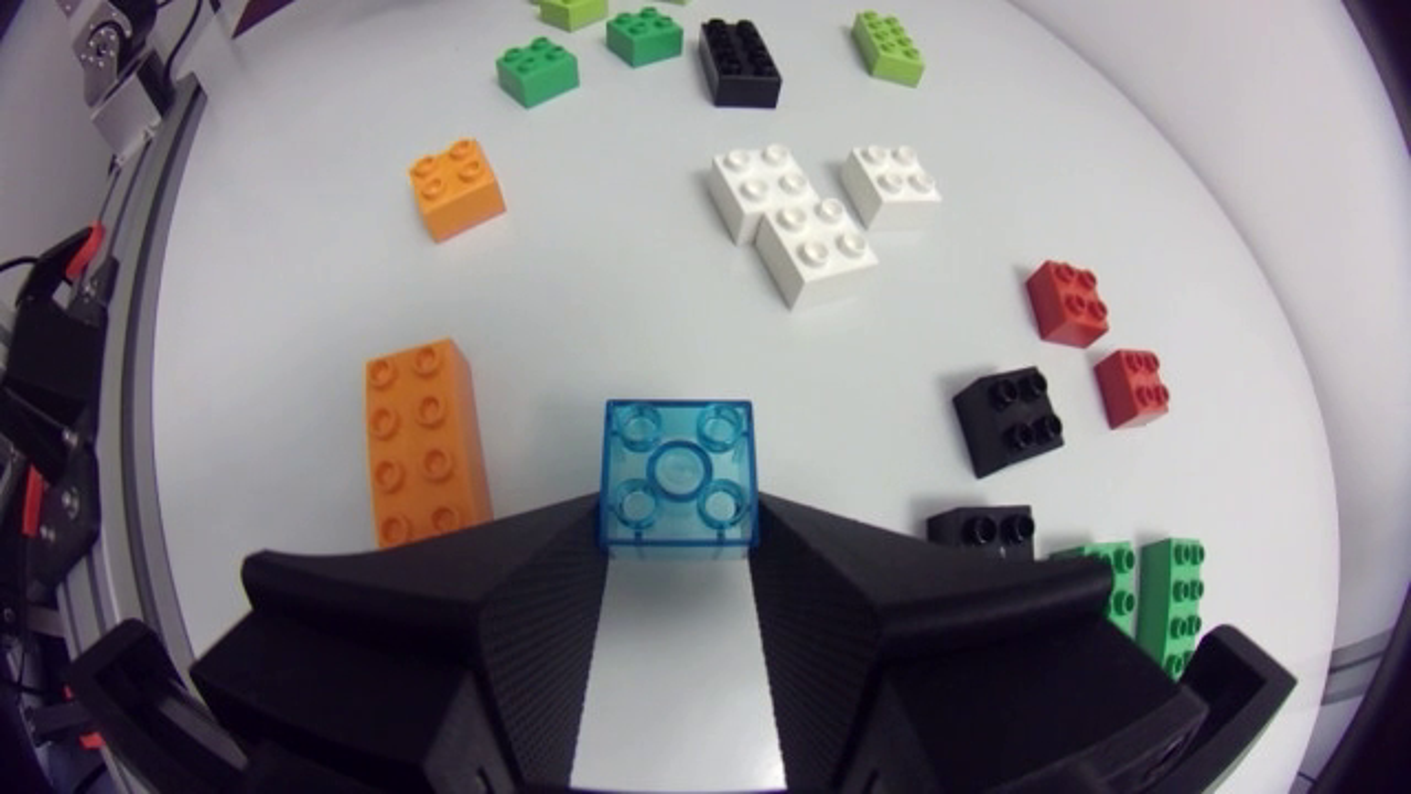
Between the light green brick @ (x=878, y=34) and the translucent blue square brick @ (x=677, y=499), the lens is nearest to the translucent blue square brick.
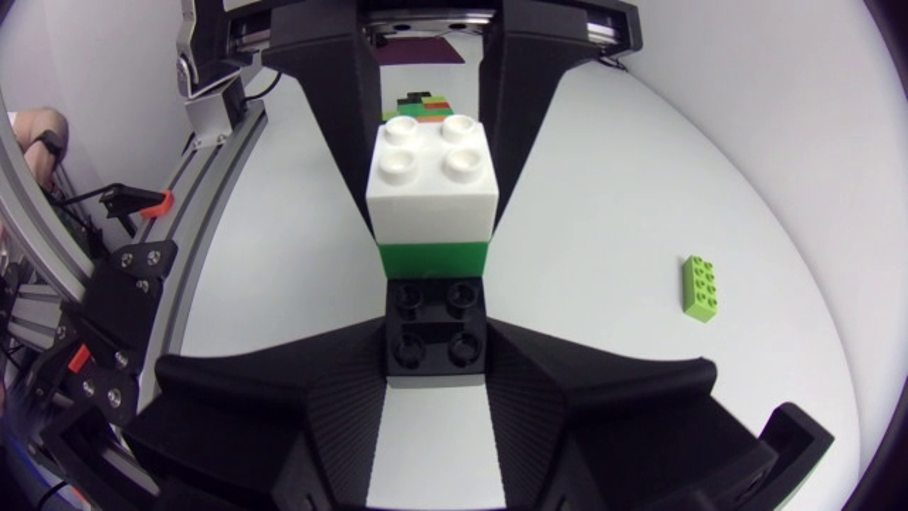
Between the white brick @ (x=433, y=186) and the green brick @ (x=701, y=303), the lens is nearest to the white brick.
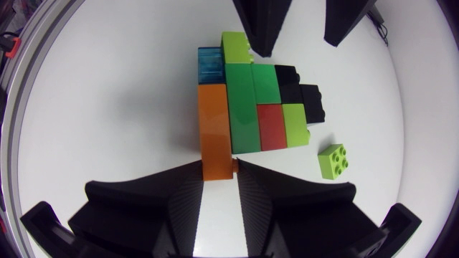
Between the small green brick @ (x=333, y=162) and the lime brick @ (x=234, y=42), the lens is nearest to the lime brick.
